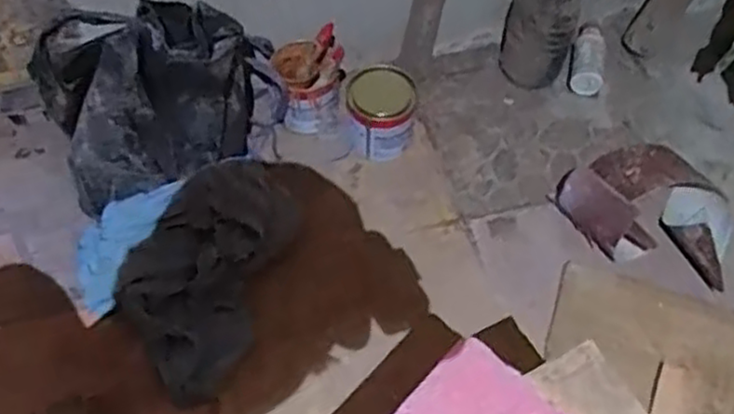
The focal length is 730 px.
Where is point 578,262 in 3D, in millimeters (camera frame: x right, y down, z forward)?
(307, 80, 1062)

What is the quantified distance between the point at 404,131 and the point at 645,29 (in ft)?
1.561

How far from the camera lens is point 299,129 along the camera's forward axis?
3.884 ft

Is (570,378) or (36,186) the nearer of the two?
(570,378)

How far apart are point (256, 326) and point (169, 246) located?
16.0cm

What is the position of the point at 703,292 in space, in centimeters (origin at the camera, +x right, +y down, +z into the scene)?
(46.6, 11.8, 101.4)

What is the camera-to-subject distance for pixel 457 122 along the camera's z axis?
1202 millimetres

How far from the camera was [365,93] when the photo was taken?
1125 mm

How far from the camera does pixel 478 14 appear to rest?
1240 mm

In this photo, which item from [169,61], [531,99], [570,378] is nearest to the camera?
[570,378]

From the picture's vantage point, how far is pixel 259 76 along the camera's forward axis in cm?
119.6

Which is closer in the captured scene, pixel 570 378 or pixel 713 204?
pixel 570 378

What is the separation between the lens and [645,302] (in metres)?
1.017

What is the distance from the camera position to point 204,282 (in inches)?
39.29

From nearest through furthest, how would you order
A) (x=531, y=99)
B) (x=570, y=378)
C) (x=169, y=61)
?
(x=570, y=378) < (x=169, y=61) < (x=531, y=99)

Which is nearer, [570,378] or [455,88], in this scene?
[570,378]

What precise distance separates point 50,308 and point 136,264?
147 millimetres

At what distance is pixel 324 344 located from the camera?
0.993 m

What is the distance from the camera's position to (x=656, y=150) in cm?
109.4

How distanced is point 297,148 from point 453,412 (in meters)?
0.739

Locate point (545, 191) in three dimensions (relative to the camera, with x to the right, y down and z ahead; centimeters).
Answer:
(27.7, -2.4, 113.7)

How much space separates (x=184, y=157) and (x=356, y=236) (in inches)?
10.59

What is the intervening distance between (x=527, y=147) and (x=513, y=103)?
87 millimetres
